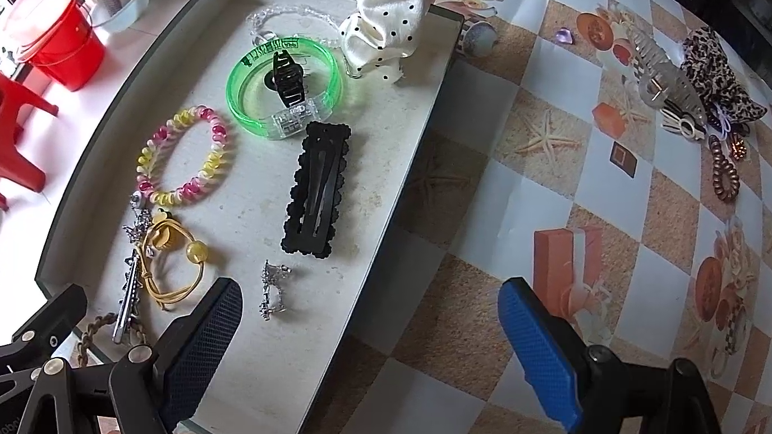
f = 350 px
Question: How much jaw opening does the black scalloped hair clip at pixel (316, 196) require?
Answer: 2.8 cm

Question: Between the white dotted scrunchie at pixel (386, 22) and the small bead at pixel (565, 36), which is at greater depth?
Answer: the small bead

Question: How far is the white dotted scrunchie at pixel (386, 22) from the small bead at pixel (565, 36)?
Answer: 18.3 cm

